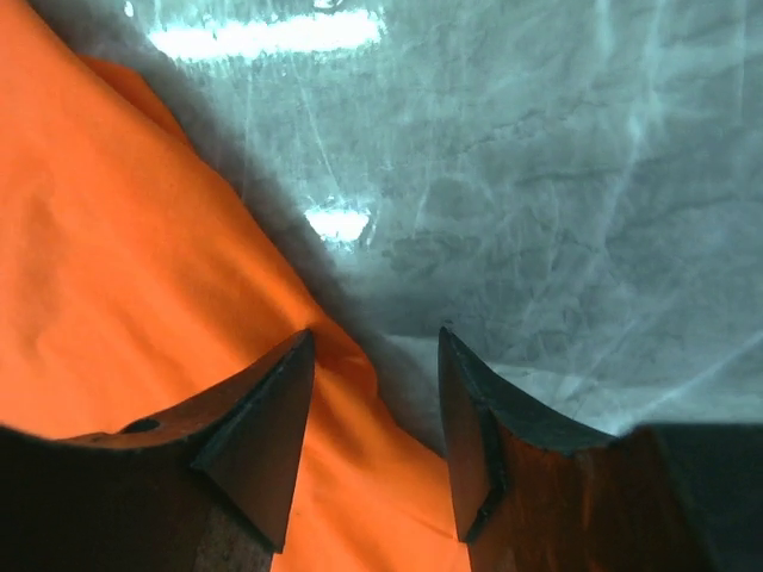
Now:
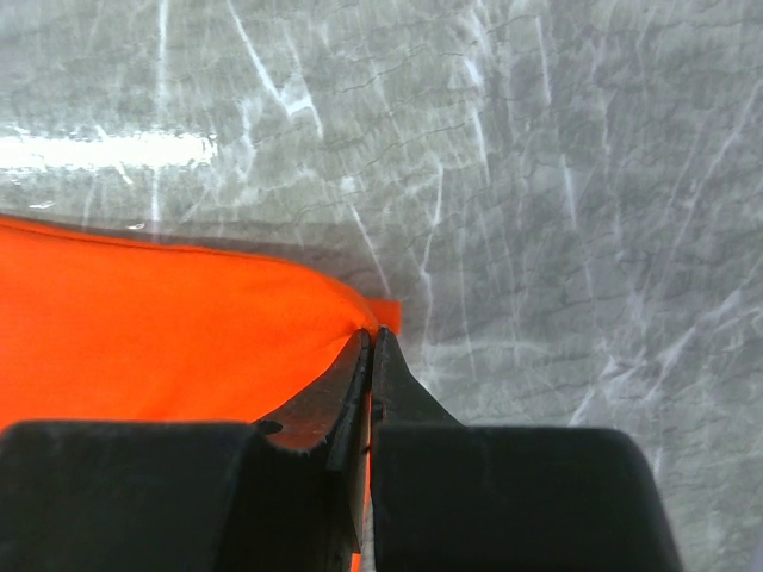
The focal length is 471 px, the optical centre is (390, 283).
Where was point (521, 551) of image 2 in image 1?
on the gripper
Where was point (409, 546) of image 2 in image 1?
on the gripper
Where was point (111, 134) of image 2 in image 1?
out of view
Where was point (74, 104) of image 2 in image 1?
out of view
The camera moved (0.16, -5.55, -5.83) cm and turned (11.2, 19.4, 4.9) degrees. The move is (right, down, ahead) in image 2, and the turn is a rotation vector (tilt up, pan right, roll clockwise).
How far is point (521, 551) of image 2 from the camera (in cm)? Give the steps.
Same point in image 1: it moves with the camera, so can't triangulate
Depth by eye: about 2.9 cm
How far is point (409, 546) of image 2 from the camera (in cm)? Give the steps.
Same point in image 1: it moves with the camera, so can't triangulate
Depth by eye: about 2.9 cm
